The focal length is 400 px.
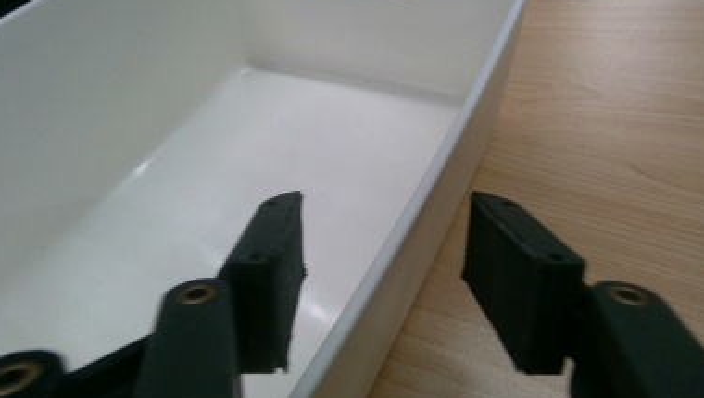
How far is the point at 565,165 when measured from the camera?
0.194 meters

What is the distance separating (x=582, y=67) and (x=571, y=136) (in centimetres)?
6.0

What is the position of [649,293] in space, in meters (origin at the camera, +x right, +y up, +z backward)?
(0.049, -0.016, -0.066)

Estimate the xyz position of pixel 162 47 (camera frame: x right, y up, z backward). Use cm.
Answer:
(-11.0, 8.8, -23.3)

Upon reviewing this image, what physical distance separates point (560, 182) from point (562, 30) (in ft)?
0.433

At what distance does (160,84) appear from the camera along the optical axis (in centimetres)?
23.8

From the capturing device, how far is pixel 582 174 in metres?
0.189

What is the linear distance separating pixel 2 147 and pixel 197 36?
121mm

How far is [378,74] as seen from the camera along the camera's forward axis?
0.246m

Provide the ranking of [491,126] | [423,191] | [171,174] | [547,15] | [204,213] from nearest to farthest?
1. [423,191]
2. [491,126]
3. [204,213]
4. [171,174]
5. [547,15]

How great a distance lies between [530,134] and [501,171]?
0.101 feet

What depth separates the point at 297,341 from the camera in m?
0.160

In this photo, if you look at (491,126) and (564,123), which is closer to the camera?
(491,126)

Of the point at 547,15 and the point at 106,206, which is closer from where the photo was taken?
the point at 106,206

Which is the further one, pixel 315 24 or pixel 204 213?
pixel 315 24

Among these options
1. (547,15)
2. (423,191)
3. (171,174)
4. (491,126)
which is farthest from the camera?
(547,15)

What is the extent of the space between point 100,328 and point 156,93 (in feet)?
0.443

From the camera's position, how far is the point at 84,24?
0.198 meters

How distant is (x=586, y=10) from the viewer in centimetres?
27.1

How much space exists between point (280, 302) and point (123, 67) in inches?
7.99

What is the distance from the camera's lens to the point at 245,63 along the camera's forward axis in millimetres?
282

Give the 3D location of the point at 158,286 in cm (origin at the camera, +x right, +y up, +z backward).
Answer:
(-9.0, -4.0, -18.6)

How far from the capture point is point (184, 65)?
0.248 metres
